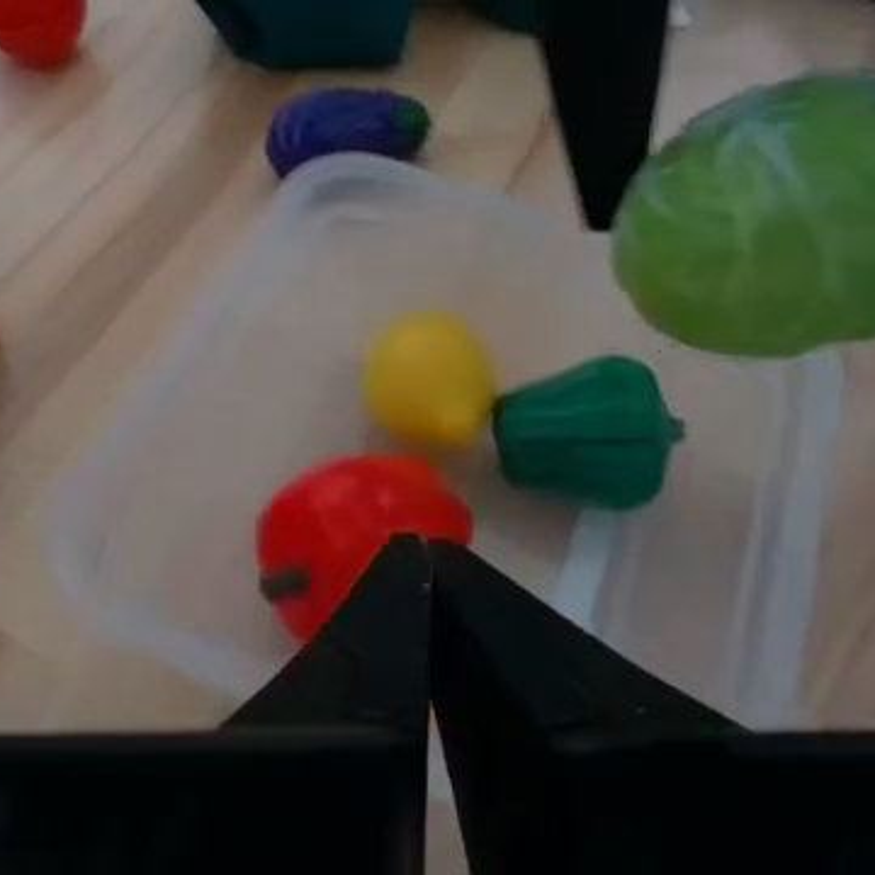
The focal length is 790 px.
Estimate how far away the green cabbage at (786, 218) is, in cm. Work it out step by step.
Actual size ≈ 3.8 cm
Edge pixels: (786, 83), (786, 353)
Size in the image = 353 - 83 = 270 px
Depth = focal length * actual size / size in the image = 790 * 3.8 / 270 = 11.1 cm
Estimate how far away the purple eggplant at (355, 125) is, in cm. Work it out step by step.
Actual size ≈ 7.2 cm
Edge pixels: (269, 137), (428, 115)
Size in the image = sqrt((428 - 269)^2 + (137 - 115)^2) = 161 px
Depth = focal length * actual size / size in the image = 790 * 7.2 / 161 = 35.3 cm
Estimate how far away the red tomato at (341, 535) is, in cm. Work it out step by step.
Actual size ≈ 5.7 cm
Edge pixels: (263, 582), (440, 476)
Size in the image = sqrt((440 - 263)^2 + (582 - 476)^2) = 206 px
Depth = focal length * actual size / size in the image = 790 * 5.7 / 206 = 21.9 cm
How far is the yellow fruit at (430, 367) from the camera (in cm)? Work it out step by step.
Actual size ≈ 4.1 cm
Edge pixels: (430, 314), (430, 443)
Size in the image = 443 - 314 = 129 px
Depth = focal length * actual size / size in the image = 790 * 4.1 / 129 = 25.1 cm
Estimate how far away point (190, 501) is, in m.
0.26
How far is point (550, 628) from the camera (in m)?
0.08
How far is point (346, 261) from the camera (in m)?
0.33
